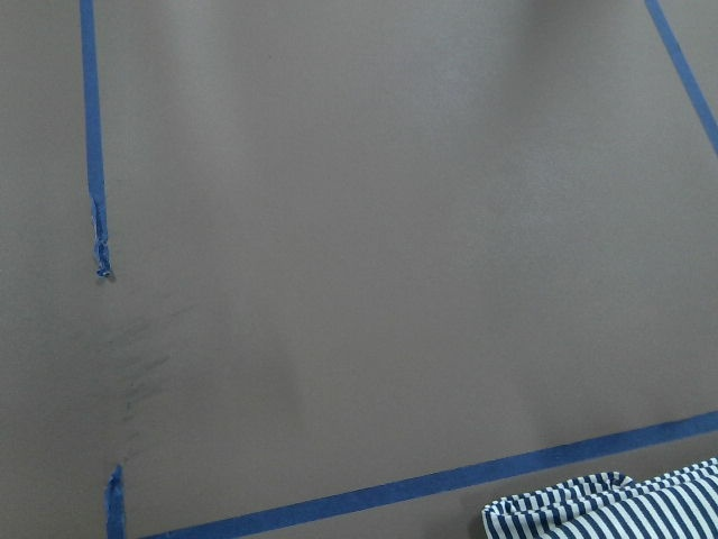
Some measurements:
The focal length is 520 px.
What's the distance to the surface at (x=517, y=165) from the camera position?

334 mm

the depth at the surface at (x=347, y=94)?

350 mm

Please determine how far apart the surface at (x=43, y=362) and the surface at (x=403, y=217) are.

225 mm

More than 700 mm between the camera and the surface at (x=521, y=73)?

Nope

